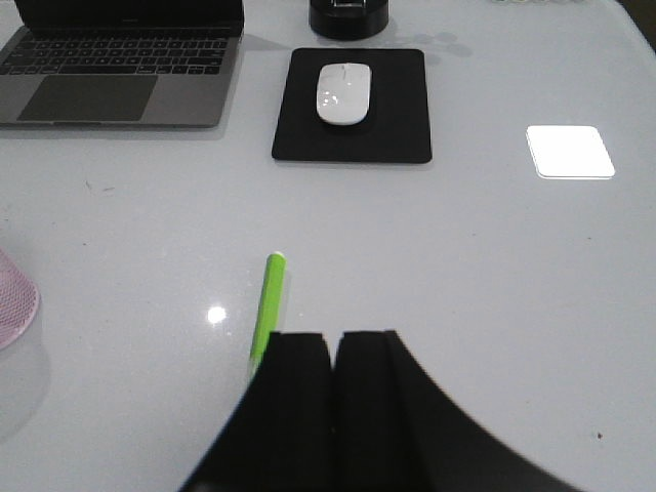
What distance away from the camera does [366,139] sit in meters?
0.53

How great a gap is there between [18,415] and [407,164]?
388 mm

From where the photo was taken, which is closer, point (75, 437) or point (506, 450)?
point (506, 450)

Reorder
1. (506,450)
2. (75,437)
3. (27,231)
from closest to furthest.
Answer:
(506,450) → (75,437) → (27,231)

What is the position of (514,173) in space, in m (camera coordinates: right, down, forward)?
(0.185, -0.059, 0.495)

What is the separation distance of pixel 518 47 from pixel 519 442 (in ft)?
1.61

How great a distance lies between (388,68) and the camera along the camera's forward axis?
0.61 m

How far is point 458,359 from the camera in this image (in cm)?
37.4

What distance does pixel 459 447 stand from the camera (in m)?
0.08

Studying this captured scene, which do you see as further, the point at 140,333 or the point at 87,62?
the point at 87,62

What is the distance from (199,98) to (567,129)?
1.314ft

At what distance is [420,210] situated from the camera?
0.47 meters

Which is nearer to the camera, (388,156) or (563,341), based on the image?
(563,341)

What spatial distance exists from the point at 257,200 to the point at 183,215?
70 mm

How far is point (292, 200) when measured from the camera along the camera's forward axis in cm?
48.2

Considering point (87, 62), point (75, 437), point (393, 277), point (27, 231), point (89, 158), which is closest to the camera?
point (75, 437)

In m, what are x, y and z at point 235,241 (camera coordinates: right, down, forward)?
(-0.080, 0.006, 0.451)

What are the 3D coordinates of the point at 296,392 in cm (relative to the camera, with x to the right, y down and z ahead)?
(-0.5, 2.9, 9.3)

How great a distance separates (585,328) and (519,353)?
0.191 ft

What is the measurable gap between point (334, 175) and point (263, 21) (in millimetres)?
320

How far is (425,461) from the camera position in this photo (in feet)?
0.24

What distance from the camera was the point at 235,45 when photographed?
0.64m

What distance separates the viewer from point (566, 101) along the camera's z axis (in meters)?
0.56
